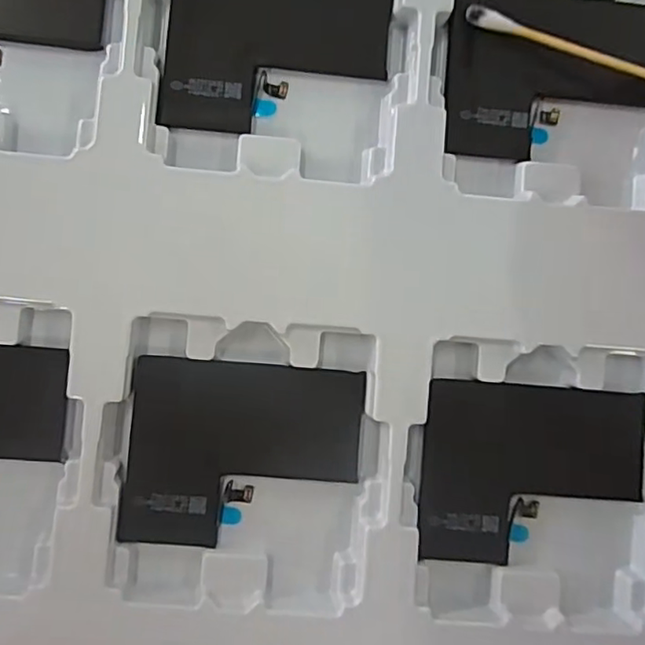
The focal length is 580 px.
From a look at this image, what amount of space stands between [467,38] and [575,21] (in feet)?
0.125

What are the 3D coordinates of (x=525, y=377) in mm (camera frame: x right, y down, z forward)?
(70, 17, 224)

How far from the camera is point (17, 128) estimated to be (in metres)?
0.180

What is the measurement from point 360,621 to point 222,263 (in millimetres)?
123

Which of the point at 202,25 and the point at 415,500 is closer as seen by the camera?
the point at 202,25

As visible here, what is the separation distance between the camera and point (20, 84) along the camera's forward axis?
0.180m

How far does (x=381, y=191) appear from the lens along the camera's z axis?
195 millimetres

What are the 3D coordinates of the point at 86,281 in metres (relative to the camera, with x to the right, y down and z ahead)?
(-0.078, -0.014, 0.181)

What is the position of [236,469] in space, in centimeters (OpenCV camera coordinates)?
(-3.1, 4.7, 20.2)

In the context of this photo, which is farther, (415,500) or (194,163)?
(415,500)

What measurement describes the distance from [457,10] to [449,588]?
0.203 meters

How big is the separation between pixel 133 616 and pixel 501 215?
176mm

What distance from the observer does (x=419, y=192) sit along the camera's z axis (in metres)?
0.197

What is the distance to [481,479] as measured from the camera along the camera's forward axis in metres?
0.220

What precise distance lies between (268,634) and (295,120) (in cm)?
17.0

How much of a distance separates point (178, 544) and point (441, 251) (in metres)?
0.133

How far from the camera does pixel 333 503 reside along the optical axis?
0.704ft

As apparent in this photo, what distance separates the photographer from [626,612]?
0.755 feet

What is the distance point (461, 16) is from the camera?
20.0 centimetres

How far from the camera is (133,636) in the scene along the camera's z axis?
19.3 centimetres
